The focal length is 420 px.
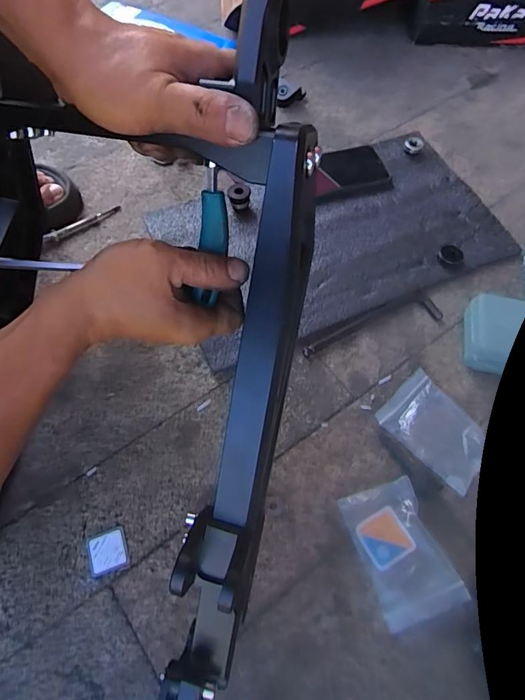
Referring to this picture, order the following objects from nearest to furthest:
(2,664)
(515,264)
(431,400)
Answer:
(2,664), (431,400), (515,264)

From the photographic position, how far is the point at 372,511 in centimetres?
41.8

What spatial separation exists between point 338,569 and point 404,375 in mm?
216

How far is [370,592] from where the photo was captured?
1.281 feet

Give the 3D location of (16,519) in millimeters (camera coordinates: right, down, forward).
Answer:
(-233, 161, 401)

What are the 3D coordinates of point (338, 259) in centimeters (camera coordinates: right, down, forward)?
(9.7, -11.5, 53.8)

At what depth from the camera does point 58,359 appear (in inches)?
9.82

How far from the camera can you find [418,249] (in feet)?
1.814

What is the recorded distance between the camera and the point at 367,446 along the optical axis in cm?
44.9

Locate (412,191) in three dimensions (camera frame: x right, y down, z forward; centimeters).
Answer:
(21.1, -22.3, 59.6)

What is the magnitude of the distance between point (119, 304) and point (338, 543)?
307mm

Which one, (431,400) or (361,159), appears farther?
(361,159)

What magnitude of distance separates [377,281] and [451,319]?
0.101 m

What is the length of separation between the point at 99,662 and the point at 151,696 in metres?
0.052

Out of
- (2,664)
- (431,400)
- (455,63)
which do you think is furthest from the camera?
(455,63)

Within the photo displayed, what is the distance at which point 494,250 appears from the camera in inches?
21.89

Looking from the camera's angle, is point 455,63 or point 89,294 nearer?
point 89,294

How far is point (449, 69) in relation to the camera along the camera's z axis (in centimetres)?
73.0

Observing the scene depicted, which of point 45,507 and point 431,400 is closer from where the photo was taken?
point 45,507

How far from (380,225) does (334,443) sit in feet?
0.987

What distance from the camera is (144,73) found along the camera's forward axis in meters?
0.219

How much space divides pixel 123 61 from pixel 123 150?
17.17 inches

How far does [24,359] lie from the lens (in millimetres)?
247
